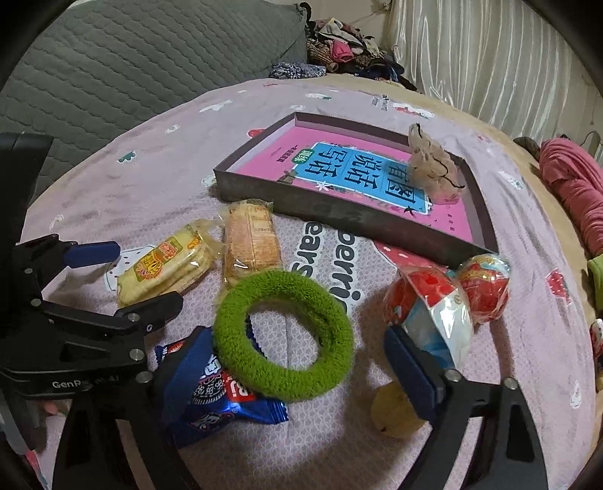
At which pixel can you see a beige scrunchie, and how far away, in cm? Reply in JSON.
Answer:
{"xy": [433, 170], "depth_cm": 22.8}

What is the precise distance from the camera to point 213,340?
108 millimetres

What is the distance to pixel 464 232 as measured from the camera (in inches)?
8.23

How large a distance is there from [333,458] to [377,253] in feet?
0.524

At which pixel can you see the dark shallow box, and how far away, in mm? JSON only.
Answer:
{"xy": [339, 211], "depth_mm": 199}

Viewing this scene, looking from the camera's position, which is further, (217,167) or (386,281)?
(217,167)

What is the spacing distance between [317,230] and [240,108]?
1.357 feet

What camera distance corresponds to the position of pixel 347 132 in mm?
338

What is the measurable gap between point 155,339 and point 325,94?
69.2 centimetres

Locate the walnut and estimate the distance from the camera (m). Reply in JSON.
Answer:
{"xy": [396, 413], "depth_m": 0.087}

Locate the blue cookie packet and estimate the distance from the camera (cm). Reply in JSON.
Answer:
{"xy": [215, 396], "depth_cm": 9.5}

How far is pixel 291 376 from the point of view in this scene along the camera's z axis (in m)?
0.098

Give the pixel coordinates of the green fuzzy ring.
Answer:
[283,336]

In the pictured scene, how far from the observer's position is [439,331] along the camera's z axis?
3.71 inches

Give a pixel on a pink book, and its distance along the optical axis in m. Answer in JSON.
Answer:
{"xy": [358, 173], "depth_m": 0.266}

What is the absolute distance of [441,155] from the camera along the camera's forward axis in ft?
0.754

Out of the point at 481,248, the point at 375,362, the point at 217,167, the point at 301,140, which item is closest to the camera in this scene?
the point at 375,362

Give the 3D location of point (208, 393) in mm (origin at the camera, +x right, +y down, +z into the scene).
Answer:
(-45, 65, 96)

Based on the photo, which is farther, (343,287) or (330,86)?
(330,86)

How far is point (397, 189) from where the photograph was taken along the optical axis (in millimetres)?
252

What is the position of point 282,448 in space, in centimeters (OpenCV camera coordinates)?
(-0.9, 9.6, 9.2)

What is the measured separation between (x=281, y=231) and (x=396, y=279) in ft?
0.379

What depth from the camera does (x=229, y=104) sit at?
1.476 feet
